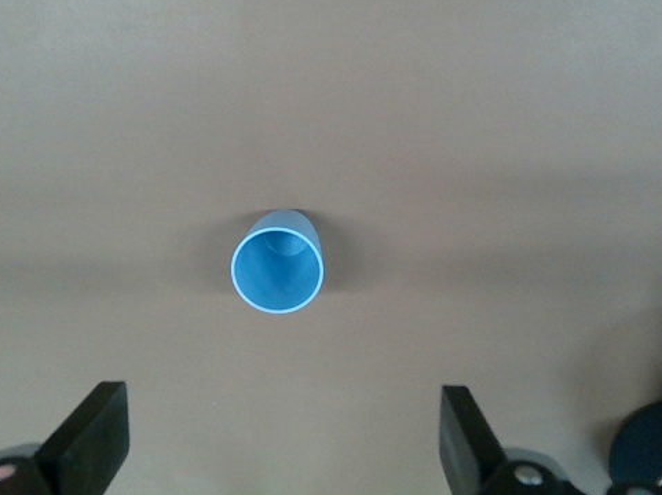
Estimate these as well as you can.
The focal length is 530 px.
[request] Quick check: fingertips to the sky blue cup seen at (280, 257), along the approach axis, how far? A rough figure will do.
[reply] 38 centimeters.
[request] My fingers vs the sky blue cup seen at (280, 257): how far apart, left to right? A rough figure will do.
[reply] Left by 3 centimeters.
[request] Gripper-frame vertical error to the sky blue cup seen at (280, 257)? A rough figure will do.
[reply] Down by 4 centimeters.
